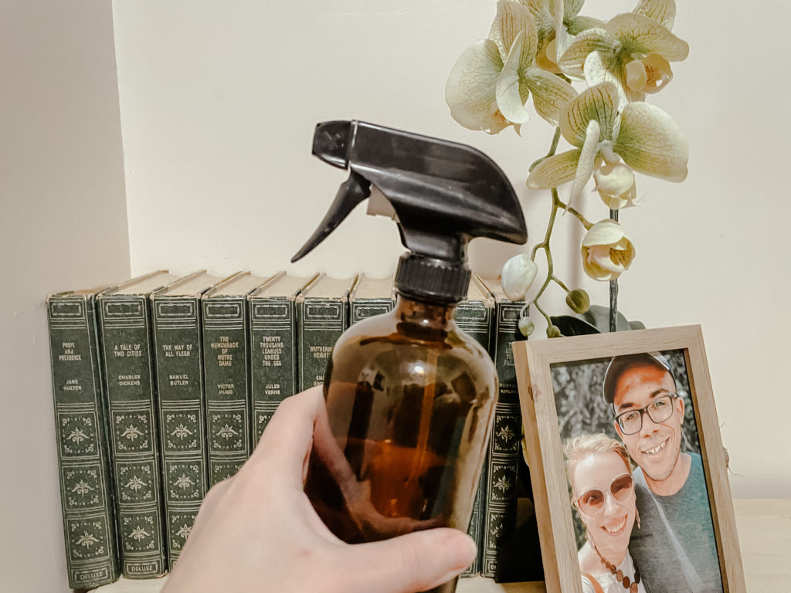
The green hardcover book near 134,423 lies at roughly 40.3 cm from the camera.
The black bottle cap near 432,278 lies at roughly 26.1 cm from the camera.
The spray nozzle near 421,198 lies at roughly 25.6 cm from the camera.
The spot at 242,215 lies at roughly 50.5 cm from the camera.
